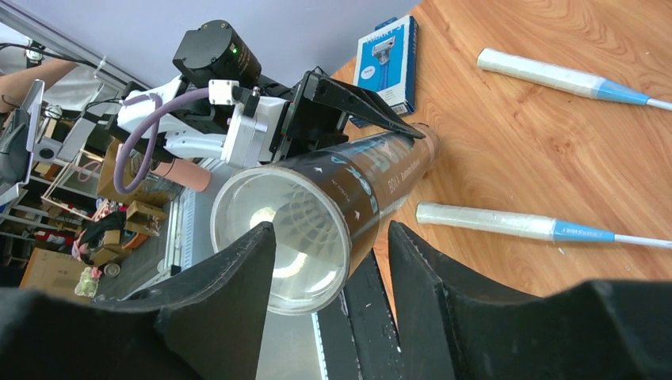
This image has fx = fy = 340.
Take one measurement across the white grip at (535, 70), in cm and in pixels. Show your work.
Physical size ≈ 15.5 cm
Edge pixels: (479, 55), (597, 88)
Apparent size = √((597 − 479)² + (88 − 55)²) = 123 px
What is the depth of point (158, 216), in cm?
293.2
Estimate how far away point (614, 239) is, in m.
0.32
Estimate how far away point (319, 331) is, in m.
0.50
